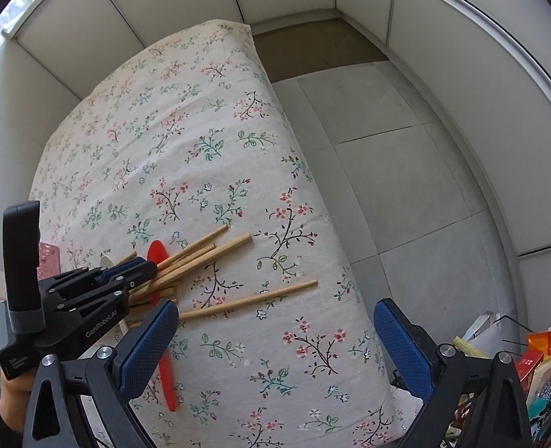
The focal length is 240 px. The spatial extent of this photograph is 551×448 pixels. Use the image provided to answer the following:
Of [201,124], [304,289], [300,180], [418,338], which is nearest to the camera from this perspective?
[418,338]

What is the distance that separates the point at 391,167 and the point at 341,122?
19.1 cm

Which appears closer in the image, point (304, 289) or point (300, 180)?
point (304, 289)

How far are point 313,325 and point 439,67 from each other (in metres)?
0.665

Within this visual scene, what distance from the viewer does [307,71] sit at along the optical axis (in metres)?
0.686

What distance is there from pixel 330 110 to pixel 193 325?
645 millimetres

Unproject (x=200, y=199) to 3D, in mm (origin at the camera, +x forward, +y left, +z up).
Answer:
(242, 79, 26)

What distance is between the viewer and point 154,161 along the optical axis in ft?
0.879

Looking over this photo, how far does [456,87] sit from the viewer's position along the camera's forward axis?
0.381 meters

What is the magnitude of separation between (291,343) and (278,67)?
0.848 meters

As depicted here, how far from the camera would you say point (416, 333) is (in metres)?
0.074

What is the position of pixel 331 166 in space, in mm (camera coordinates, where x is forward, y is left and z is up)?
(573, -140, 145)

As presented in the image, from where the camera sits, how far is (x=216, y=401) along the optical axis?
0.185 meters

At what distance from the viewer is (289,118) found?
2.092ft

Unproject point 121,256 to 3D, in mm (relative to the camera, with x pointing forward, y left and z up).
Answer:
(247, 192, -38)

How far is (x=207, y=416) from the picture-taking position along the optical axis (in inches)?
7.13

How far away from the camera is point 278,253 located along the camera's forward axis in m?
0.212

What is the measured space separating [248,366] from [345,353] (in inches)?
3.56

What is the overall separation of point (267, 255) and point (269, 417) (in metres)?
0.163

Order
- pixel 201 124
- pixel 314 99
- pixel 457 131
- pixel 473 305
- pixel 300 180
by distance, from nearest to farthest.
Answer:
pixel 300 180, pixel 201 124, pixel 473 305, pixel 457 131, pixel 314 99

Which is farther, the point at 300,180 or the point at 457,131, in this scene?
the point at 457,131

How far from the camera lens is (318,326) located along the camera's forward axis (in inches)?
7.46

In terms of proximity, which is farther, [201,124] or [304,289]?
[201,124]
